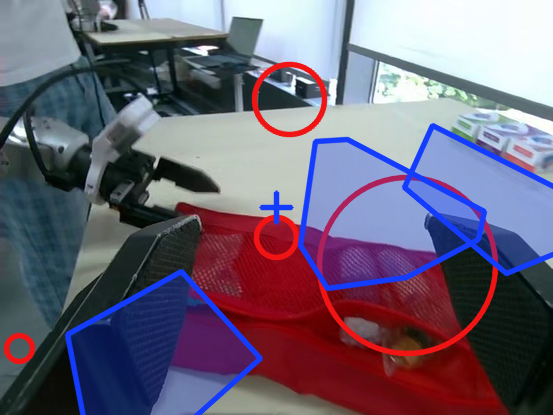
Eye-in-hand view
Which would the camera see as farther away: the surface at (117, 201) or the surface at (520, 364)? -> the surface at (117, 201)
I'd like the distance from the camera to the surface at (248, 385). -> 0.234 m
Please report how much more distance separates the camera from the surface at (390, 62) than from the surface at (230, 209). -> 0.749 m
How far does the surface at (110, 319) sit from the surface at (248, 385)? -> 0.205 m
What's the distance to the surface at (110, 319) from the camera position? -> 0.058 m
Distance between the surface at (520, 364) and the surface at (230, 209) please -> 0.364 m
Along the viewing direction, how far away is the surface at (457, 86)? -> 0.922 m
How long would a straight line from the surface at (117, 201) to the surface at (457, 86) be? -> 0.945 m
